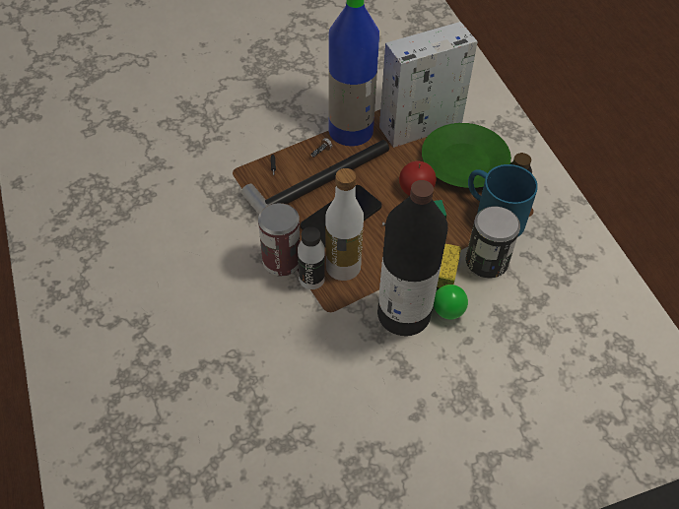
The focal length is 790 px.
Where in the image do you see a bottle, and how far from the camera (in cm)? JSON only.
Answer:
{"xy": [353, 72], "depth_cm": 137.9}

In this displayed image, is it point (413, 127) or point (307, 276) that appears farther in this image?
point (413, 127)

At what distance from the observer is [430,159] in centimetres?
148.6

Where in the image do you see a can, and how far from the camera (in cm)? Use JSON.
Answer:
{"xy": [279, 238], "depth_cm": 125.3}

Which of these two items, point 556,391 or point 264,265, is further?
point 264,265

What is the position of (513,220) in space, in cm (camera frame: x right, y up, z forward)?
(28.3, 5.6, 127.9)

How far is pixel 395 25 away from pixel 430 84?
1.241ft

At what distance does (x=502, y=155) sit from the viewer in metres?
1.495

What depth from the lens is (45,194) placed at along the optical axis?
1.445 meters

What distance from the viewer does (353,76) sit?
1386 millimetres

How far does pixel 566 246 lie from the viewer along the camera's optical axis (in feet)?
4.550

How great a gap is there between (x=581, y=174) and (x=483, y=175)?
1496 mm

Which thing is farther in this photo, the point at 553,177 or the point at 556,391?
the point at 553,177

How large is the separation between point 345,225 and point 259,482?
0.404 m

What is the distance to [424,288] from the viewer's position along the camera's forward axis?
1.171 metres

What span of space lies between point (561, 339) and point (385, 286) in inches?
12.23

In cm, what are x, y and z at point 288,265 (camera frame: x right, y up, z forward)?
(-8.6, -1.8, 131.6)

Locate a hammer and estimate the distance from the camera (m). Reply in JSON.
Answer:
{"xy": [314, 179], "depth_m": 1.440}

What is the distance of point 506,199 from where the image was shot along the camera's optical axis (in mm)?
1430

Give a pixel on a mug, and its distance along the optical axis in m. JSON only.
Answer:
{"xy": [507, 188], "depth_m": 1.408}

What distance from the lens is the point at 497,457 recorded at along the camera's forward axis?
1154 millimetres
